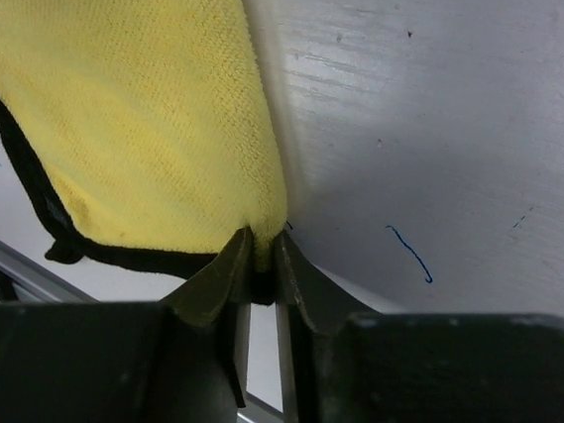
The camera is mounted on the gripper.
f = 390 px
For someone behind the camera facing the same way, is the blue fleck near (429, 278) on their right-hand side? Yes
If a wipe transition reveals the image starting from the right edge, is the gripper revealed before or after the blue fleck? After
